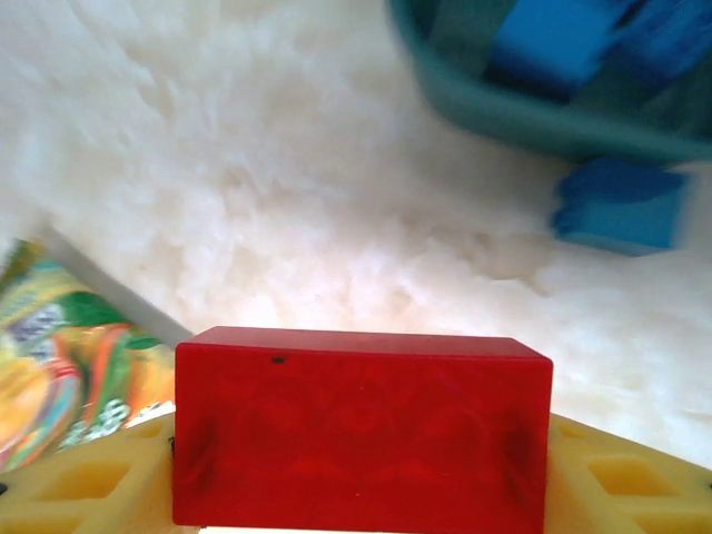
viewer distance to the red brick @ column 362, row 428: 7.1 centimetres
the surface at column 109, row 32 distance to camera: 23.8 centimetres
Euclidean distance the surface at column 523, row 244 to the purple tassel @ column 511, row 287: not found
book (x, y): not found
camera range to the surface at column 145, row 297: 22.8 centimetres
